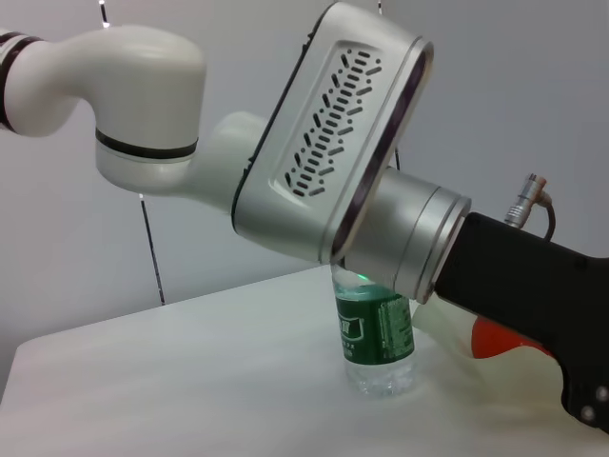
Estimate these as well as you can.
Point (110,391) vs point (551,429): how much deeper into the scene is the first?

0.169 meters.

